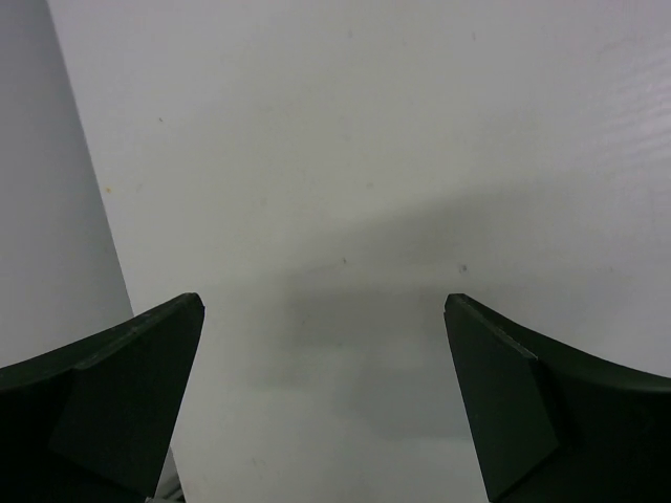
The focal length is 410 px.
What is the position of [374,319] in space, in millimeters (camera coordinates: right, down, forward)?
(18, 31, 208)

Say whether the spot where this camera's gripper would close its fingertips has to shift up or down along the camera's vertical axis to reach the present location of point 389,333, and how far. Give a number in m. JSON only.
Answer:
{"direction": "down", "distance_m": 0.022}

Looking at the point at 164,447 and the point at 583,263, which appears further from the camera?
the point at 583,263

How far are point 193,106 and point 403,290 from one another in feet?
0.55

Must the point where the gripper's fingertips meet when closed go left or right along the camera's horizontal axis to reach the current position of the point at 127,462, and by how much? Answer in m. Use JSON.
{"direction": "left", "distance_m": 0.045}

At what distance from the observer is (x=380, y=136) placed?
18.9 centimetres

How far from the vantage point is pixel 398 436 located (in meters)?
0.21

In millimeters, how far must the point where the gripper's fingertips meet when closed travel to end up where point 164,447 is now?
67

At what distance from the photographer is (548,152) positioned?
155 millimetres

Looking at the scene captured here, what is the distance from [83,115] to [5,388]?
1.008ft

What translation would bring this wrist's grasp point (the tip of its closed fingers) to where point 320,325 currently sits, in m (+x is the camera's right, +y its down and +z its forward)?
(-0.004, 0.021, 0.076)

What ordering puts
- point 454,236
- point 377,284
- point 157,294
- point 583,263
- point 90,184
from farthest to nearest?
point 90,184, point 157,294, point 377,284, point 454,236, point 583,263

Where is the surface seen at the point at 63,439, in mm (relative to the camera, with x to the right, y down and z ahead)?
(-52, 34, 76)

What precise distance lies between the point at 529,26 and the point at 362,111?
2.94 inches

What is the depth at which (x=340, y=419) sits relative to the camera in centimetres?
23.0

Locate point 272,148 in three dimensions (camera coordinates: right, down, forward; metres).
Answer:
(-0.036, -0.059, 0.222)

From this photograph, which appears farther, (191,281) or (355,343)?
(191,281)

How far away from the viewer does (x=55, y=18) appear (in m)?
0.30

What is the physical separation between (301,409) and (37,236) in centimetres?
29.1

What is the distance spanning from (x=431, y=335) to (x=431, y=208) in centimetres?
6.0

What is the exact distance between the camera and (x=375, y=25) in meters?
0.18

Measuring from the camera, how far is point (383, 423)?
0.709 feet

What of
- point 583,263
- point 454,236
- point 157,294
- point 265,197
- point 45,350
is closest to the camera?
point 583,263

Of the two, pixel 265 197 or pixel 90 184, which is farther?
pixel 90 184

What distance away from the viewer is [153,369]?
0.11 metres

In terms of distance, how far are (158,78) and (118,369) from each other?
0.22m

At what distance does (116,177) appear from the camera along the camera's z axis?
29.9 centimetres
